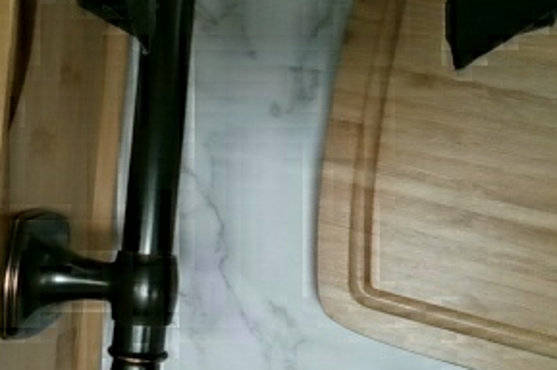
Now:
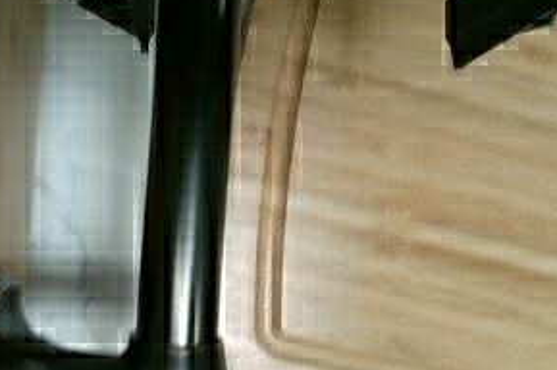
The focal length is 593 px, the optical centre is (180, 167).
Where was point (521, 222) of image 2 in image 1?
out of view
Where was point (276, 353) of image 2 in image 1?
[368, 305]
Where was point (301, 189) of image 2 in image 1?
[387, 173]
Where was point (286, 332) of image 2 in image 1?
[375, 287]
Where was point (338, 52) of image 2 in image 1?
[418, 61]
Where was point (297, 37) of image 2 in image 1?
[383, 51]
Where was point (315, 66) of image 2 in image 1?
[398, 73]
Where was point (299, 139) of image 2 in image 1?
[385, 132]
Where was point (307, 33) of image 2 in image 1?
[391, 47]
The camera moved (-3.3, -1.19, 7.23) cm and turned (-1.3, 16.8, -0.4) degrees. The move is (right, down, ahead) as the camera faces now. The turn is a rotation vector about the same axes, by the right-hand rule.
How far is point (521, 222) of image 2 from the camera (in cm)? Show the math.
Match in image 1: out of view, so can't triangulate
Estimated depth ≈ 22.9 cm
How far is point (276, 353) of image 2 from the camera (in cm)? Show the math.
Match in image 1: (368, 305)
Lens distortion: small
Without the rotation = (368, 305) rotated by (1.3, -16.8, 0.4) degrees = (187, 285)
Parallax in x = 187 - 276 = -89 px
Pixels from centre = 187 - 180 = 7 px
Depth = (focal length × move right - pixels from centre × move ahead) / parallax = (593 × (-3.3) - 7 × 7.23) / (-89) = (-1956.9 - 50.61) / (-89) = -2007.51 / (-89) = 22.6 cm
